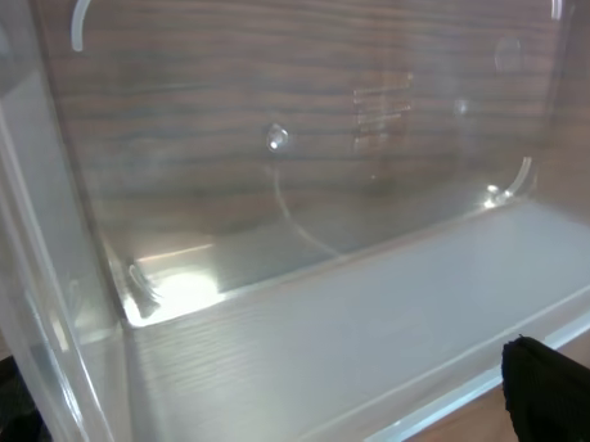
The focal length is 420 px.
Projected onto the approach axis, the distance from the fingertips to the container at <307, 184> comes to 134mm.
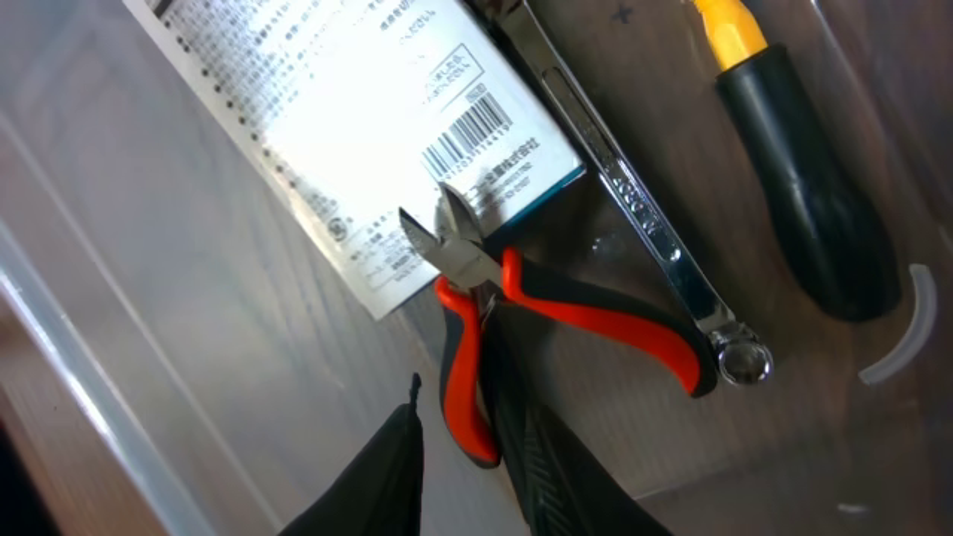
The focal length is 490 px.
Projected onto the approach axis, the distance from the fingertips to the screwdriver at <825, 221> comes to 49mm.
